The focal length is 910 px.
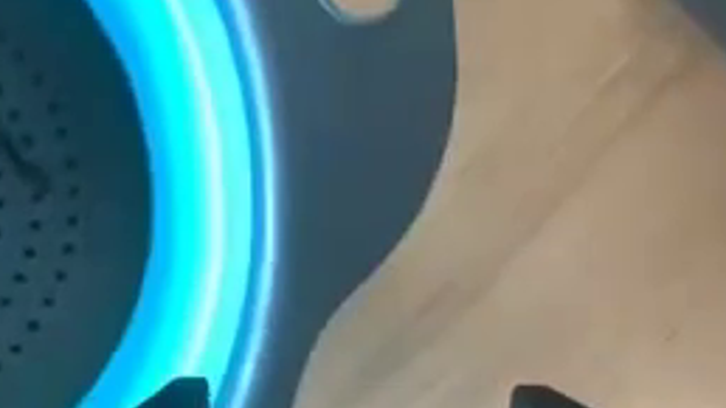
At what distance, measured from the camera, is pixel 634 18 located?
0.227 metres

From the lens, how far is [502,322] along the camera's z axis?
22.3 centimetres

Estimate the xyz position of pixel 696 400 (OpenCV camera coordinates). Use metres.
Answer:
(0.082, 0.049, 0.229)

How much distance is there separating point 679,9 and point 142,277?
0.141 metres

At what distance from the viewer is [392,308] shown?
8.68 inches

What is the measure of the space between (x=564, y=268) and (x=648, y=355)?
0.030m

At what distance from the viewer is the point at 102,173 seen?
0.653 ft

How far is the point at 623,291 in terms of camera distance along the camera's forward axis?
227 millimetres

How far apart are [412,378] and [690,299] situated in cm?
7.1

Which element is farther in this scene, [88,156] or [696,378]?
[696,378]

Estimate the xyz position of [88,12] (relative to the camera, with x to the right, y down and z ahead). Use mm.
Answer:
(-60, -41, 197)

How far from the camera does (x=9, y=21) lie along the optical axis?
0.643 ft

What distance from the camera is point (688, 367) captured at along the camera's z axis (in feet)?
0.750

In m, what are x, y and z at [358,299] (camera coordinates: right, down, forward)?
(-0.001, 0.023, 0.219)

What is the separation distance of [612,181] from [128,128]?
115 millimetres

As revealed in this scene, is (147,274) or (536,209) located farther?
(536,209)

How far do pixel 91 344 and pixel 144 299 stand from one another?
0.055ft

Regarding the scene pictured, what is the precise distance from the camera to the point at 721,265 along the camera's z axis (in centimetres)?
22.9

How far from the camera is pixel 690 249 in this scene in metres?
0.229
